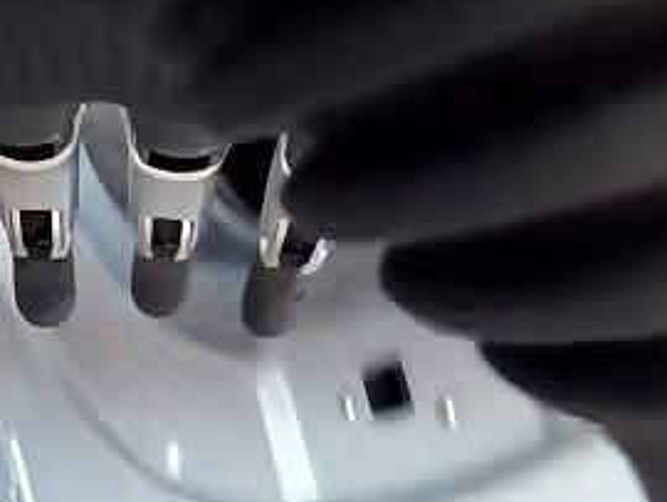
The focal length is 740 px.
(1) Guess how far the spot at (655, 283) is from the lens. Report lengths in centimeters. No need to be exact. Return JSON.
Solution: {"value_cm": 7}
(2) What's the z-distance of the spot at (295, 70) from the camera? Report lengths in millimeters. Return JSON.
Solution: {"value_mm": 71}
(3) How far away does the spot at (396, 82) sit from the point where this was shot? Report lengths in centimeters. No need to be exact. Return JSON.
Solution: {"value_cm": 7}
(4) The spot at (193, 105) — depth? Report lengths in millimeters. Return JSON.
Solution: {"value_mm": 85}
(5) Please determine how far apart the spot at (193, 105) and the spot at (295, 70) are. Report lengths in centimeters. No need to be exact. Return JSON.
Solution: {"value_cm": 2}
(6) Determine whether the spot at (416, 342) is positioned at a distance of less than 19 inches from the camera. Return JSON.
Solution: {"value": true}
